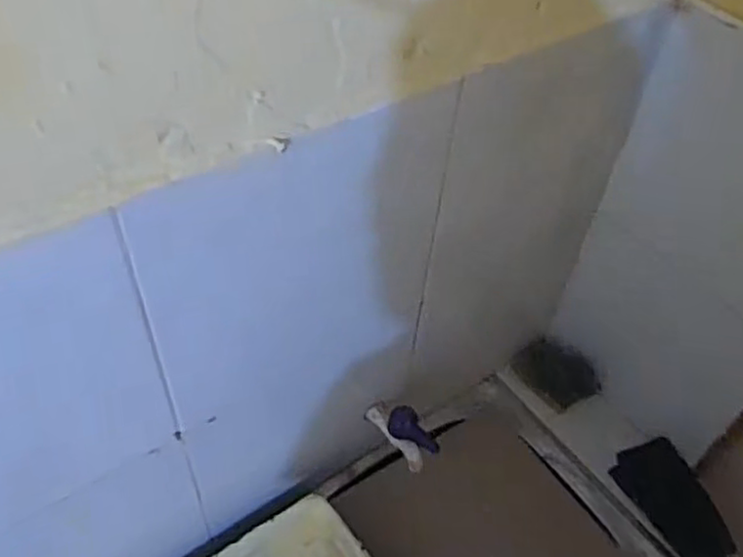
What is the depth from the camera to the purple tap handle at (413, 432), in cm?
82.9
